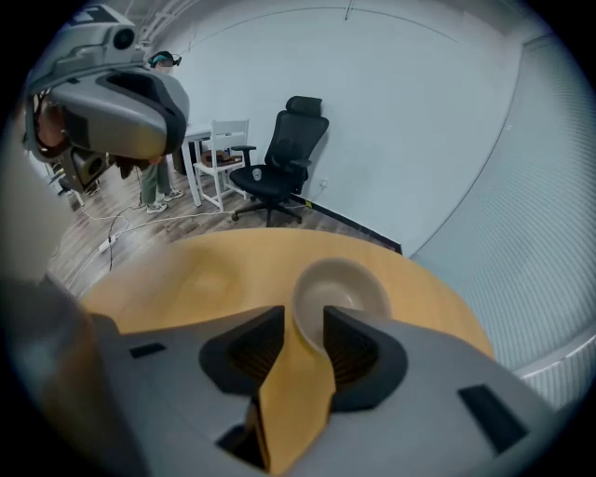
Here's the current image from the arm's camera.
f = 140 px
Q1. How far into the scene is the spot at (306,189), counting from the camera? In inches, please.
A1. About 58.7 inches

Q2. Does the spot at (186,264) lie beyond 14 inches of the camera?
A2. No

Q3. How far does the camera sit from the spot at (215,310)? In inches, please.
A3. About 5.8 inches

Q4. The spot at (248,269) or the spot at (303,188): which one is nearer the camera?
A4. The spot at (248,269)

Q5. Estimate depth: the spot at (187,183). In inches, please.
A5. About 61.3 inches

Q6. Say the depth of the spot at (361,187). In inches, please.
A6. About 46.5 inches

